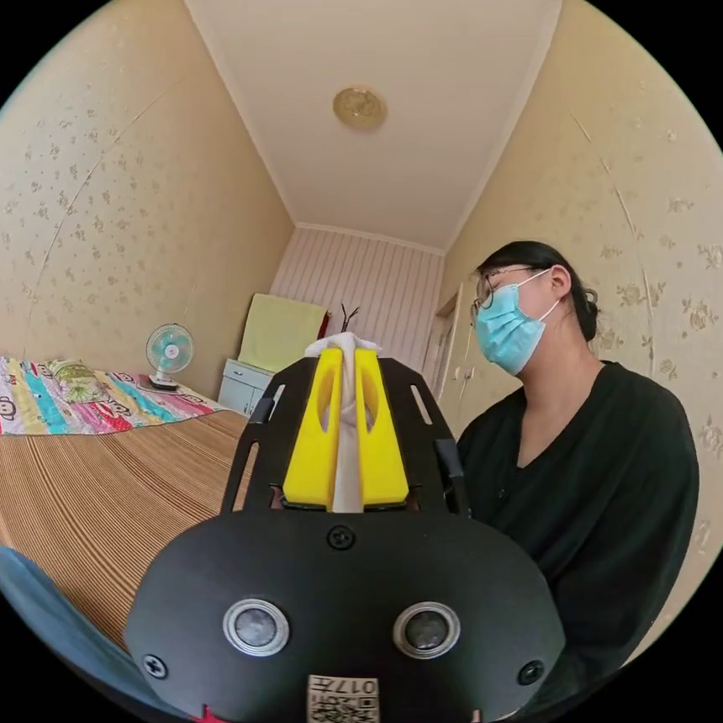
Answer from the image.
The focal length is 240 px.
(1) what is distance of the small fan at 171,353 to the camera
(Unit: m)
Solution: 1.49 meters
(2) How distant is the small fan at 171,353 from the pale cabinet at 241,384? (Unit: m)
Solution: 1.17 meters
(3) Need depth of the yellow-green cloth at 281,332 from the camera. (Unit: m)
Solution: 2.79 meters
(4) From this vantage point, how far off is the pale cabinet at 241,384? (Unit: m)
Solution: 2.61 meters
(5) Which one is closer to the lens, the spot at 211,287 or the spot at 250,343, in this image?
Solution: the spot at 211,287
